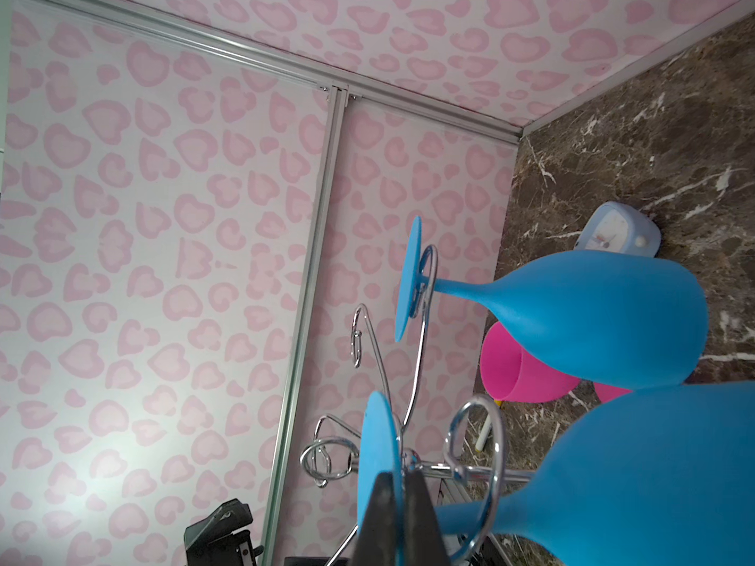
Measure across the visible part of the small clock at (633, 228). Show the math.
Actual span ≈ 8.7 cm
Opposite edges: (586, 225), (659, 231)
Span in pixels = sqrt((659 - 586)^2 + (231 - 225)^2) = 73 px
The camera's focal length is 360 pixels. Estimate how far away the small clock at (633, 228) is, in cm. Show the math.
Depth = focal length * actual span / span in pixels = 360 * 8.7 / 73 = 42.9 cm
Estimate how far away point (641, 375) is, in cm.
20.7
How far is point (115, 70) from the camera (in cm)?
65.0
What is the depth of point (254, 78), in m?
0.697
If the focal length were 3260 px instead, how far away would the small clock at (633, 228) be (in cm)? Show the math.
Depth = focal length * actual span / span in pixels = 3260 * 8.7 / 73 = 388.5 cm
